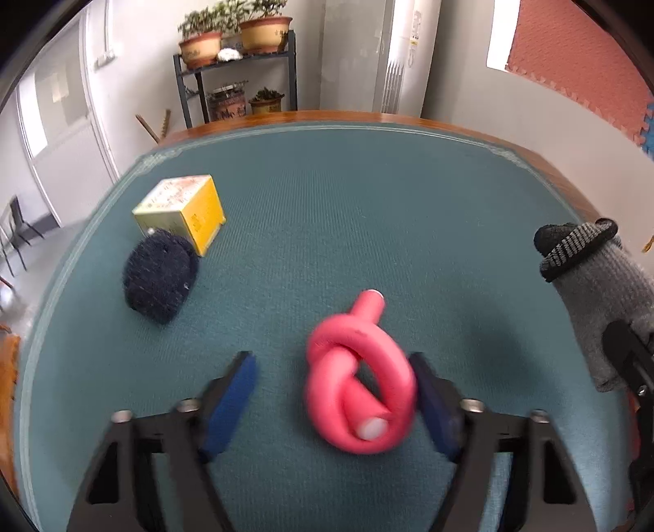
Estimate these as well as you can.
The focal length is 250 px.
farther from camera (the point at <210, 394> vs the point at <260, 113>) - The point at <260, 113>
the point at <346, 364> observed depth - 9.7 centimetres
distance from camera to the point at <219, 477> - 8.3 centimetres
